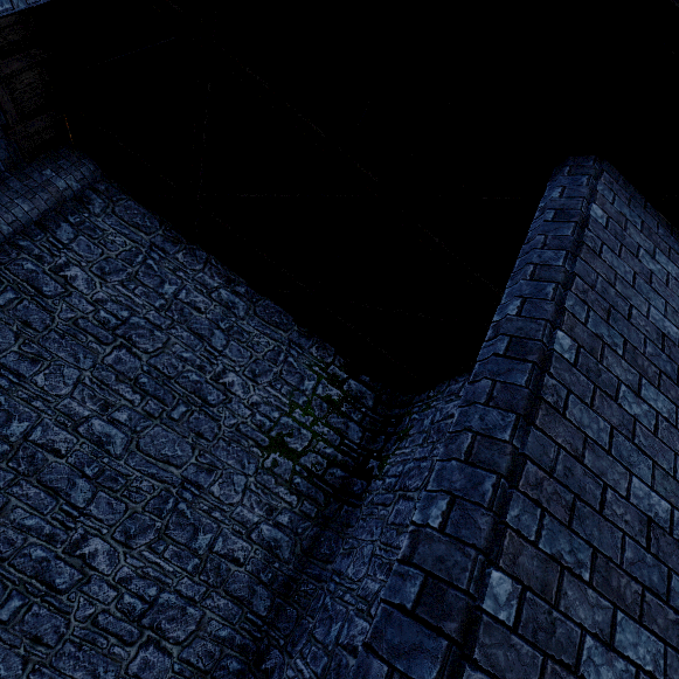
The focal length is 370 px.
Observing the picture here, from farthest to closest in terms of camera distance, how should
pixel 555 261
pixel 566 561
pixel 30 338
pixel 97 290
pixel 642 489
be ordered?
pixel 97 290 → pixel 30 338 → pixel 555 261 → pixel 642 489 → pixel 566 561

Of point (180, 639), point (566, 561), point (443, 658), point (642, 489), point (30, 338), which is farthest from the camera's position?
point (30, 338)

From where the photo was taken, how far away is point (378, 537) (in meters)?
5.69

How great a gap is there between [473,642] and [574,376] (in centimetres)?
157

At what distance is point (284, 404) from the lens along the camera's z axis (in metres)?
7.86

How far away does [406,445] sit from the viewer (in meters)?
6.96

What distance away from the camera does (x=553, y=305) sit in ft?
8.21

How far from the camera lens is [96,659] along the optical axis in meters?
5.41

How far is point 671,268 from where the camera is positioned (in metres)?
3.31

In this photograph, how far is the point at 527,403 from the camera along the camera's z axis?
6.91 ft

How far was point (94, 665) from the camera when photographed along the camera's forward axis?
537cm

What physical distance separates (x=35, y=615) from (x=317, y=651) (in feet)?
13.5

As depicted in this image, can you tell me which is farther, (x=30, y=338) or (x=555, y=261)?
(x=30, y=338)

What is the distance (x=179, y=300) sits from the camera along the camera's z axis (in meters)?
7.77

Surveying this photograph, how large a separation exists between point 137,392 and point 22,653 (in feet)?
12.8

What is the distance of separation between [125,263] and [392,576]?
7.87 m

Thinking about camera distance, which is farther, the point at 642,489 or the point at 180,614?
the point at 180,614

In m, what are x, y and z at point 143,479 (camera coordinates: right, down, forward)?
(-3.40, 2.44, 6.42)

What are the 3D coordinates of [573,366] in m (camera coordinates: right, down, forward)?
(1.45, 0.17, 2.31)

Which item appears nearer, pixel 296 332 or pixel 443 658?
pixel 443 658

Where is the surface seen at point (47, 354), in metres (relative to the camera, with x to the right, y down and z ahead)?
(-5.08, 0.28, 6.53)

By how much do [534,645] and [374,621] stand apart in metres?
0.69

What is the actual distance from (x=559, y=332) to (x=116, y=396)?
7.01 metres
